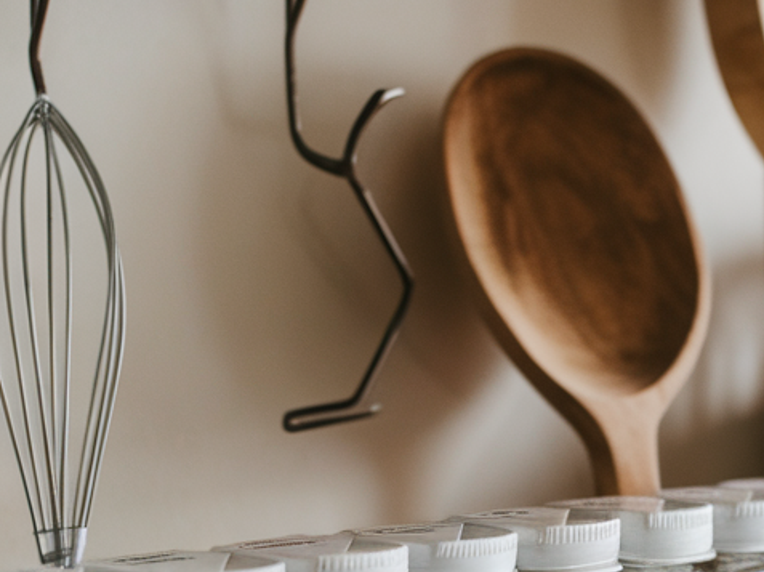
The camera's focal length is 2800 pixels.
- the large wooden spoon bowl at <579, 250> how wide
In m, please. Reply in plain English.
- About 0.088 m across.
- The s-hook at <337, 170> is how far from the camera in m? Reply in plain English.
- Somewhere near 1.042 m.
